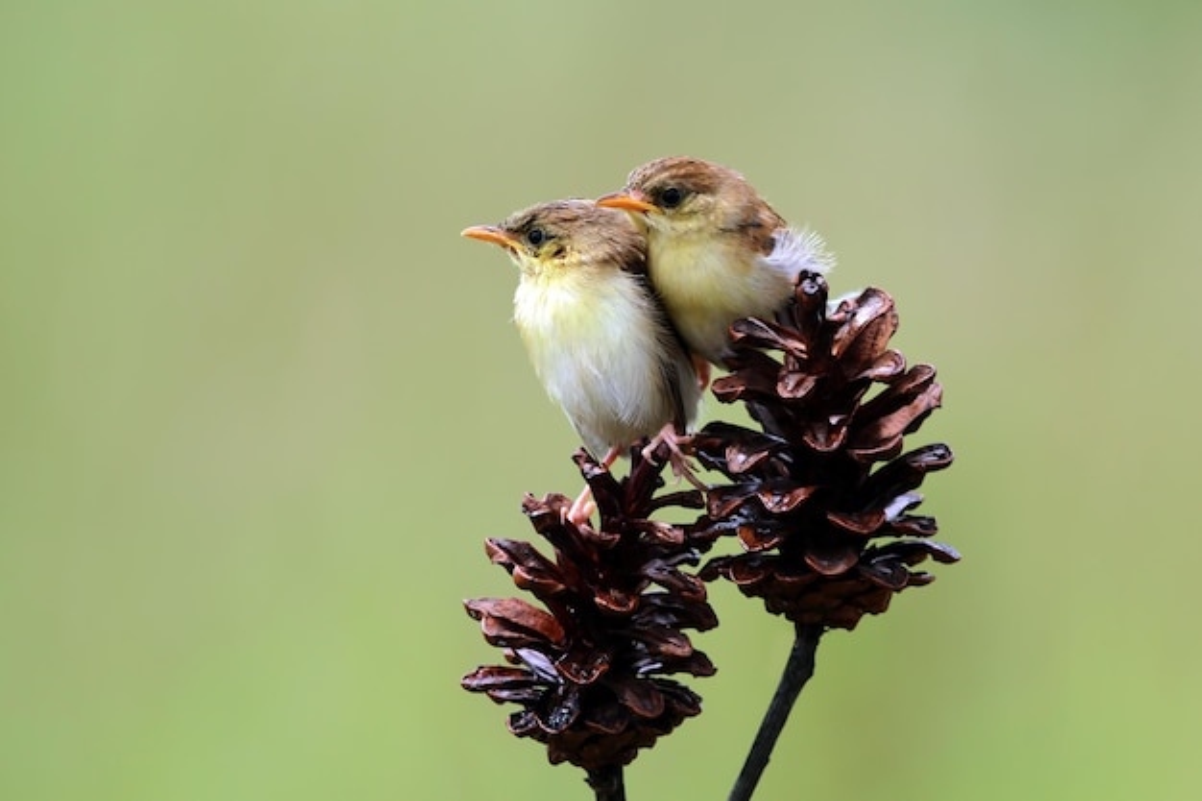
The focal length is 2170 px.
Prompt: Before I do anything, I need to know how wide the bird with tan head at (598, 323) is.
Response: 1.3 inches

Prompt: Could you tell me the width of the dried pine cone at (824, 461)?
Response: 2.1 inches

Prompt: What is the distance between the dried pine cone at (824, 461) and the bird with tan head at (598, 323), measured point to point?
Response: 3.8 inches

